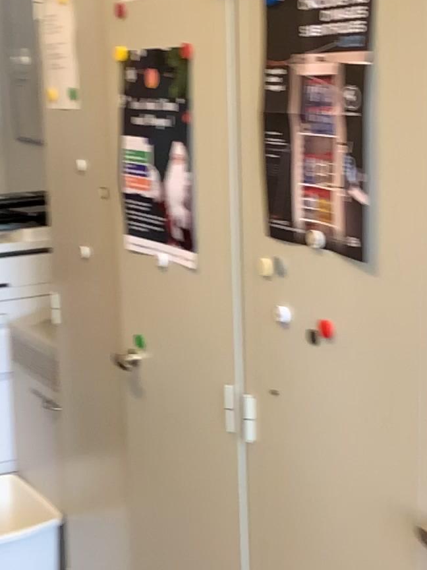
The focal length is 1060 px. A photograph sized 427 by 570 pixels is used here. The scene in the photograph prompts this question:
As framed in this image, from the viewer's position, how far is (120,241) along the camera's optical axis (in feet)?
7.89

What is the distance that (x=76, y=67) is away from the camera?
2.55 m

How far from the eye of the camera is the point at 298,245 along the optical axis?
5.77ft

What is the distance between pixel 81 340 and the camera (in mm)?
2735

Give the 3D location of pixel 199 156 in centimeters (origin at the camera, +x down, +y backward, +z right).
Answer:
(-24, -201, -3)

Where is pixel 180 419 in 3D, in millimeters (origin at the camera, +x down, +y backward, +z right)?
(280, -2220, -70)

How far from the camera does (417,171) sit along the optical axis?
1.45 metres

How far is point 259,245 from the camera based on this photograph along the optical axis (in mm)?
1866

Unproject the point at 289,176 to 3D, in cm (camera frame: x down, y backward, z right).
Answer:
(-18, -176, 12)

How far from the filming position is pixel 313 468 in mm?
1804

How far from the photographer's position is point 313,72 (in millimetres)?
1642

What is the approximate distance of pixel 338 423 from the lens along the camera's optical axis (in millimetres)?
1716

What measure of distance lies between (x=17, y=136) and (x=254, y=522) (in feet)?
9.50
